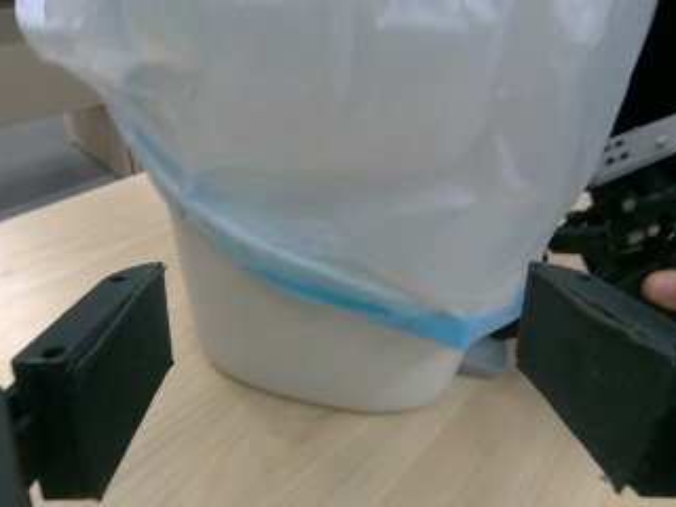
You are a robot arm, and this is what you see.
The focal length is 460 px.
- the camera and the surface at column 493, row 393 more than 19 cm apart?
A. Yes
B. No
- A. Yes
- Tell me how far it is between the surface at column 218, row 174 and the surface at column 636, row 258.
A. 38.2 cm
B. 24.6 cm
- B. 24.6 cm
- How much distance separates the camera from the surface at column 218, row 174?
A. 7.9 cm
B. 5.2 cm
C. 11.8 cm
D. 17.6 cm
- D. 17.6 cm
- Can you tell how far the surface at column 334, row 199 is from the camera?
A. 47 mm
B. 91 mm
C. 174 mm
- C. 174 mm
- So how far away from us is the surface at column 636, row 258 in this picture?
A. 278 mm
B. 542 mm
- A. 278 mm
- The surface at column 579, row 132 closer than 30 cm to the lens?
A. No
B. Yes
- B. Yes
